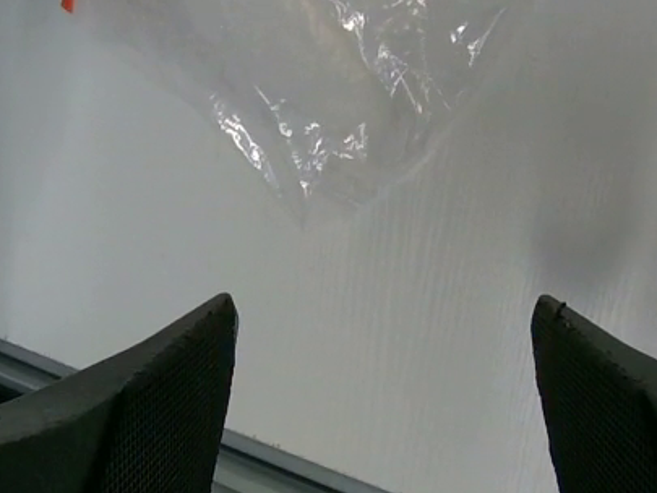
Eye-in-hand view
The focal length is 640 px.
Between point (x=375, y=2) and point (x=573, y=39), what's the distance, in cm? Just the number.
11.5
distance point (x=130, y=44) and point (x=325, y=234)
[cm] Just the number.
20.1
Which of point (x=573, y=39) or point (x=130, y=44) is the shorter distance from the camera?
point (x=573, y=39)
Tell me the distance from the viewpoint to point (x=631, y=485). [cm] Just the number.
8.5
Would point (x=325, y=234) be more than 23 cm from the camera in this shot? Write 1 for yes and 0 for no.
1
